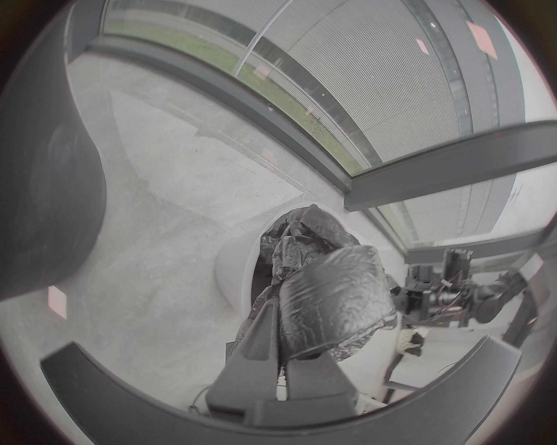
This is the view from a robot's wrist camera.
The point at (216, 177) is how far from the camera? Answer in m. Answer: Close to 0.374 meters.
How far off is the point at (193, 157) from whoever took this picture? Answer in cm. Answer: The point at (193, 157) sits about 34.0 centimeters away.
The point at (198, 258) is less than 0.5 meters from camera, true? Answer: yes
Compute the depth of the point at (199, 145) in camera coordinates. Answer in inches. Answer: The point at (199, 145) sits about 13.9 inches away.
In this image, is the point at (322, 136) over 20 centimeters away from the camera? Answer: yes
